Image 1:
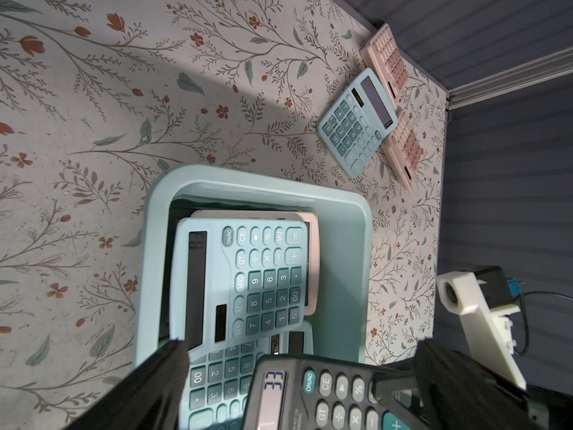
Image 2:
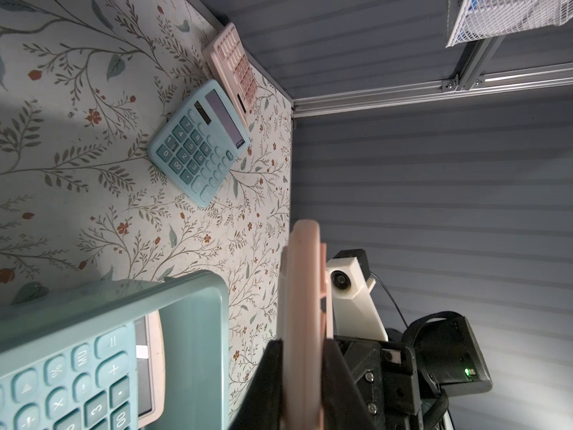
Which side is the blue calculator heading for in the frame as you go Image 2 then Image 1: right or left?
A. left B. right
B

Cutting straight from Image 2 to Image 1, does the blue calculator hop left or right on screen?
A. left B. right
B

